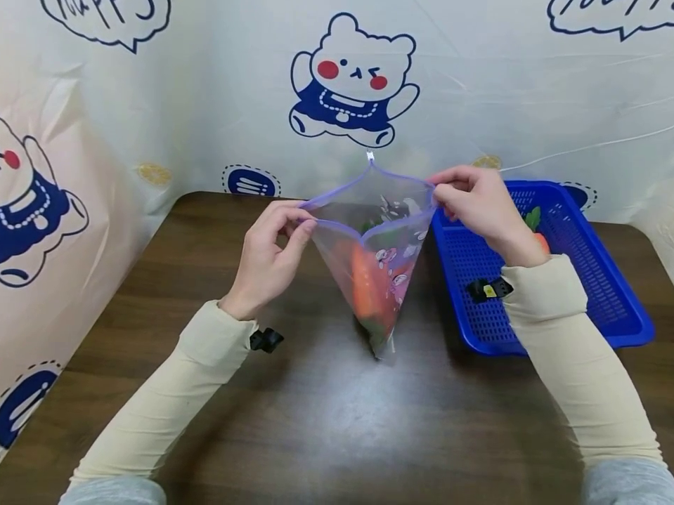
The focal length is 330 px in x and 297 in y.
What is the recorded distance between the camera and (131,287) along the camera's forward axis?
0.626 m

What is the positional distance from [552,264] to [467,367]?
28.1cm

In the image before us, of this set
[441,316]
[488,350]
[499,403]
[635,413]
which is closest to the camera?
[635,413]

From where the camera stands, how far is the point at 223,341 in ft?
1.107

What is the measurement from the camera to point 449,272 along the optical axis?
0.477m

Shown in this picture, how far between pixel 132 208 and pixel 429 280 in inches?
23.28

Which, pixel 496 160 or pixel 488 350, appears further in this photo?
pixel 496 160

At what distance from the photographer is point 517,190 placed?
2.000ft

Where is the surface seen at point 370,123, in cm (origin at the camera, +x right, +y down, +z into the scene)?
(5.4, -23.2, 53.2)

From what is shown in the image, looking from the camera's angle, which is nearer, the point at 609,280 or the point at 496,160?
the point at 609,280

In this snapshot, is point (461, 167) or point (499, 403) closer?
point (461, 167)

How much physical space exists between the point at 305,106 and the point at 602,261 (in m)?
0.542

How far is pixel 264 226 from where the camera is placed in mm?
342

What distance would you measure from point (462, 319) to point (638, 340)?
233 mm

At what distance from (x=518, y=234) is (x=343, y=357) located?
0.339 metres

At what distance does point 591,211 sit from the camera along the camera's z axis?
63.7cm

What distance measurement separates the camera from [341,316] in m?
0.552

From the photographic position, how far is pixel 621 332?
0.431 meters

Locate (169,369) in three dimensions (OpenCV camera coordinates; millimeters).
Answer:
(-161, 126, 344)

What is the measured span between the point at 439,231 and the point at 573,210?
0.262 meters

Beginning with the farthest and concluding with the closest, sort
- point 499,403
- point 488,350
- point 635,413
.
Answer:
point 499,403, point 488,350, point 635,413

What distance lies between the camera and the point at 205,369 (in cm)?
33.9

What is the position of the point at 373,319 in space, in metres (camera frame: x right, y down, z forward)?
(0.054, 0.110, 0.481)
